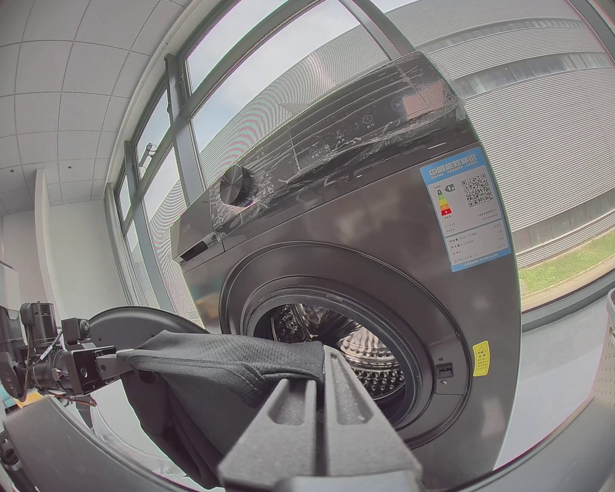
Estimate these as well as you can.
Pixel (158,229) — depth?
around 196.0 centimetres
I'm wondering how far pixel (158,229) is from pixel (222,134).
around 145.0 centimetres
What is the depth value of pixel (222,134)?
around 123.6 centimetres
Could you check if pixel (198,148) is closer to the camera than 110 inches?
yes
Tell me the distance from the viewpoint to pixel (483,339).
around 16.1 centimetres
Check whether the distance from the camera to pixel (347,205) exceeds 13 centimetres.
yes
